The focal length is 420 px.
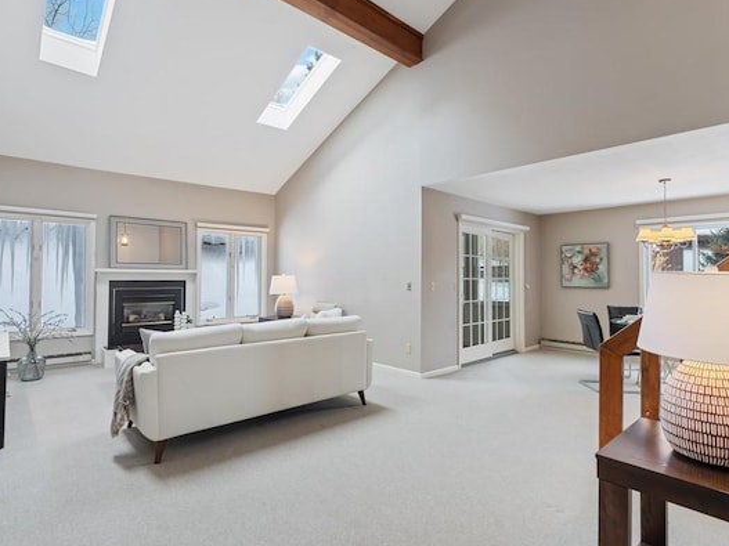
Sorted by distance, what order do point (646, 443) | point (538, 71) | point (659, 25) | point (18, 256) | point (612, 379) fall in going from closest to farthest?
point (646, 443), point (612, 379), point (659, 25), point (538, 71), point (18, 256)

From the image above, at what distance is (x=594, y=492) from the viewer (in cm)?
232

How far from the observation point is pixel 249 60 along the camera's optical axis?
16.1 feet

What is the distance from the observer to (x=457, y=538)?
194cm

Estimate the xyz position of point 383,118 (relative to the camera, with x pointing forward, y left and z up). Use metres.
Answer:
(5.62, -0.25, 2.05)

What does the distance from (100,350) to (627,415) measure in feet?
20.2

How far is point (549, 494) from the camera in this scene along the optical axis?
2.32 meters

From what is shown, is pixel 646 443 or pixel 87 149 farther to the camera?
pixel 87 149

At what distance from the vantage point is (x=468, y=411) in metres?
3.75

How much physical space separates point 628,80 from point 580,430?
2.89m

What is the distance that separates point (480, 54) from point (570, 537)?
4419 mm

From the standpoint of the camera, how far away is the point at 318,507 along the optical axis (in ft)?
7.18

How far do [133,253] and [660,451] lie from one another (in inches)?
250

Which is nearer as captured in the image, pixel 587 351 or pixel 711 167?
pixel 711 167

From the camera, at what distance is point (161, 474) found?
2.56 metres

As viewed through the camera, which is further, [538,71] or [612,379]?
[538,71]

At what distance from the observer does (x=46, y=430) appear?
3248 millimetres

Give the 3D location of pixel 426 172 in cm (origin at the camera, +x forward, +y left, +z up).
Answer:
(500, -73, 119)

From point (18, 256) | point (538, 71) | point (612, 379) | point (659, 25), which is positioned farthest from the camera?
point (18, 256)

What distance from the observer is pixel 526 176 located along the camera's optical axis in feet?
15.0

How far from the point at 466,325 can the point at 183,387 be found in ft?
12.9

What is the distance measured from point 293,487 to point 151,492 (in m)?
0.78

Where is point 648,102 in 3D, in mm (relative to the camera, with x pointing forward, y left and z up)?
(3448, -2305, 1385)
